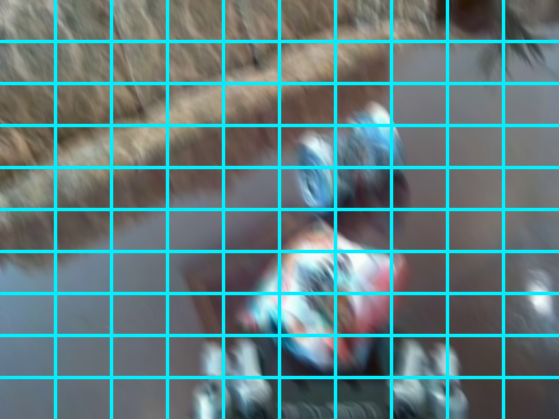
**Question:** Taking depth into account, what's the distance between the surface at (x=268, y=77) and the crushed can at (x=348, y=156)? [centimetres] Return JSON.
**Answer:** {"result_cm": 92.7}

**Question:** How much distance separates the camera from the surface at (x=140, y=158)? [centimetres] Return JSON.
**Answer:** {"result_cm": 105.7}

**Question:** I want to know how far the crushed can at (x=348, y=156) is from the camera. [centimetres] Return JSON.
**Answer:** {"result_cm": 37.6}

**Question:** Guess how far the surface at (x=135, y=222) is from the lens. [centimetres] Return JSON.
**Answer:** {"result_cm": 50.5}

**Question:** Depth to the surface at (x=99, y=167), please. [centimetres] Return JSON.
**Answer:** {"result_cm": 107.5}

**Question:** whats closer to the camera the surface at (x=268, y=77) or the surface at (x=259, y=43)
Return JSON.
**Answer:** {"result": "surface at (x=268, y=77)"}

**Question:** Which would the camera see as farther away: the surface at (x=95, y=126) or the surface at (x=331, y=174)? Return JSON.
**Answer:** {"result": "surface at (x=95, y=126)"}

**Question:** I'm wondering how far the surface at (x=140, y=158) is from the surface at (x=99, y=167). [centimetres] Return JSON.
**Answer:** {"result_cm": 12.9}

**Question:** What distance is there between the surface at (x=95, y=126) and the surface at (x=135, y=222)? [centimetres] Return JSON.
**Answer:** {"result_cm": 115.6}

